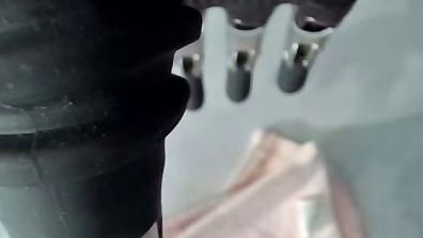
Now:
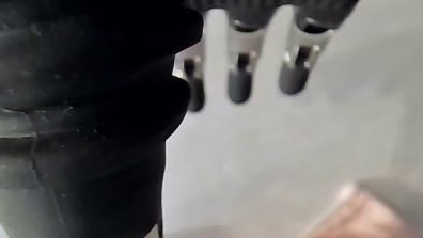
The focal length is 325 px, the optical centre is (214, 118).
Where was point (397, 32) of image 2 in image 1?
hidden
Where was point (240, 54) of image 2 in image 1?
on the gripper
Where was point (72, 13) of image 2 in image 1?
on the gripper
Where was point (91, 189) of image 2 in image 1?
on the gripper
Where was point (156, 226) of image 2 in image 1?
on the gripper
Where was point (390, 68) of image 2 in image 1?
hidden
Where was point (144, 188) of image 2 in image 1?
on the gripper
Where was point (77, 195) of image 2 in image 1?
on the gripper
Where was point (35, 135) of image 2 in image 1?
on the gripper
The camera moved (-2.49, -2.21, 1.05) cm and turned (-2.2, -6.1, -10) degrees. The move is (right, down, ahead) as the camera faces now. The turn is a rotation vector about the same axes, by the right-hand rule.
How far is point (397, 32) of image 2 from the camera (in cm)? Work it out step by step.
In image 1: hidden, so can't triangulate
Estimated depth ≈ 30.2 cm
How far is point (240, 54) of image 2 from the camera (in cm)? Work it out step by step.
In image 1: it moves with the camera, so can't triangulate
Estimated depth ≈ 15.9 cm
